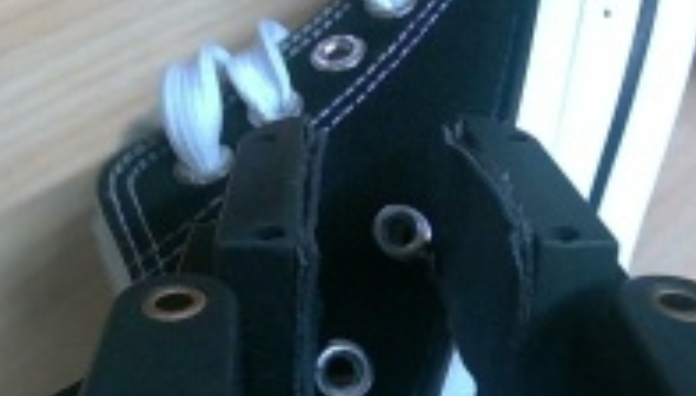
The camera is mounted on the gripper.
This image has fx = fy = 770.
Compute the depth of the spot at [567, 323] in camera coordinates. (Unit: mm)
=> 80 mm
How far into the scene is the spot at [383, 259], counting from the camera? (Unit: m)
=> 0.115 m
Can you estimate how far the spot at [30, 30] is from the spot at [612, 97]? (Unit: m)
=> 0.147 m
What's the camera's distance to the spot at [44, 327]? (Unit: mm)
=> 163 mm
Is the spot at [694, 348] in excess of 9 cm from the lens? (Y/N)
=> N
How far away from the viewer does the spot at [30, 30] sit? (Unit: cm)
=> 19.8 cm
